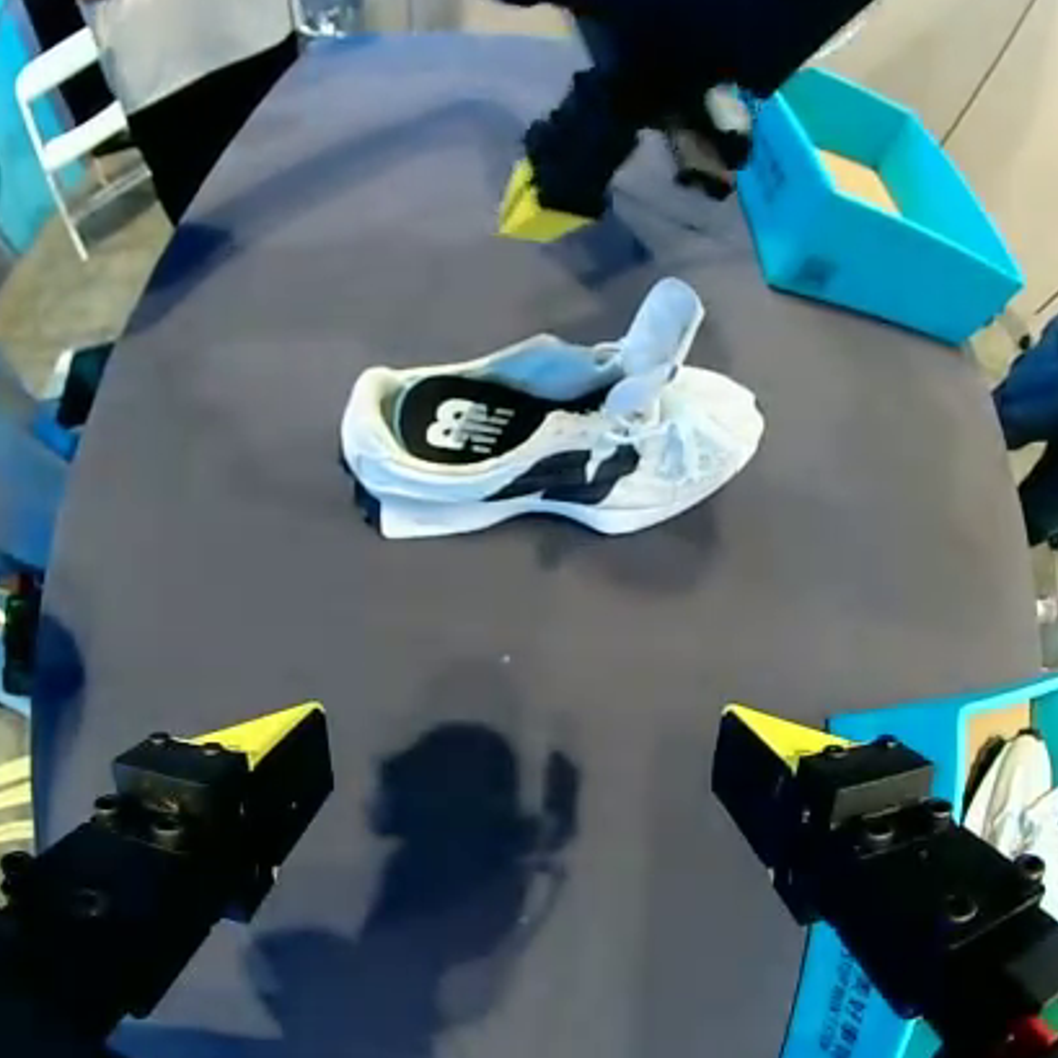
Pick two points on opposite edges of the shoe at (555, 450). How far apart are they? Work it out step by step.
True size ≈ 12.3 cm
Opposite edges: (523, 342), (577, 520)
Size in the image = √((577 - 523)² + (520 - 342)²) = 186 px
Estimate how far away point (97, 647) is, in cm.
31.9
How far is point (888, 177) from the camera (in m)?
0.58
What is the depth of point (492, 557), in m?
0.37
